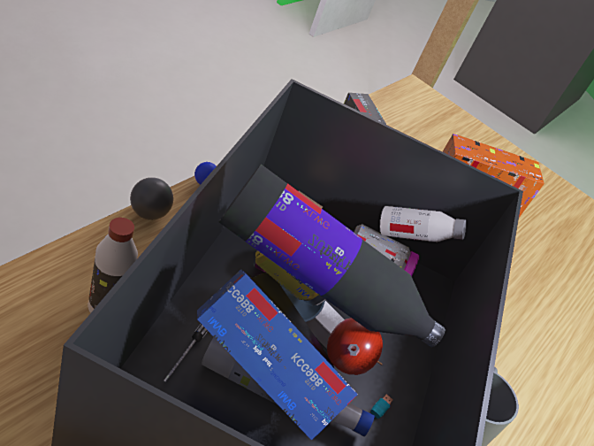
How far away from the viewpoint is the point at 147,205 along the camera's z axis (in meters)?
1.011

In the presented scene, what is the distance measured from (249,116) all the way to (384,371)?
2023mm

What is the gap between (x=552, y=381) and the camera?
42.30 inches

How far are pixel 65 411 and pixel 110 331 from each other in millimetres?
91

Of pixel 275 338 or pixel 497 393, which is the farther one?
pixel 497 393

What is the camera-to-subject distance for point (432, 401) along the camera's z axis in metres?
0.917

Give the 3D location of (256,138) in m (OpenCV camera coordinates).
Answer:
(-0.059, -0.125, 0.987)

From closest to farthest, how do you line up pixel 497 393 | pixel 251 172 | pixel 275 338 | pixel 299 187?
pixel 275 338 → pixel 497 393 → pixel 251 172 → pixel 299 187

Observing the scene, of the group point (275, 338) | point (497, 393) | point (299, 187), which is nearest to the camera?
point (275, 338)

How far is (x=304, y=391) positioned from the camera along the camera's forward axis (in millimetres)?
761

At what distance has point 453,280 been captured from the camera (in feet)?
3.836

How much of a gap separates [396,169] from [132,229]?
0.459 metres

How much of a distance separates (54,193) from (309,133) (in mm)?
1385

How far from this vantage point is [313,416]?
0.762 metres

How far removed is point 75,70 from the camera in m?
2.716

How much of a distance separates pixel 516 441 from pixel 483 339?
0.242 m

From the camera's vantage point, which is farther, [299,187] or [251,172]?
[299,187]

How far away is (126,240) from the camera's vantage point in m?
0.814

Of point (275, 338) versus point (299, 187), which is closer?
point (275, 338)

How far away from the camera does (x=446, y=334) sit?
40.66 inches

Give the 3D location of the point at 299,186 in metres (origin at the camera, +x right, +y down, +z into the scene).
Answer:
(0.004, -0.064, 1.168)

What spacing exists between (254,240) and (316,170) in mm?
365

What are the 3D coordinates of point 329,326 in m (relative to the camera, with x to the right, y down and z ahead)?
(0.047, 0.150, 0.967)
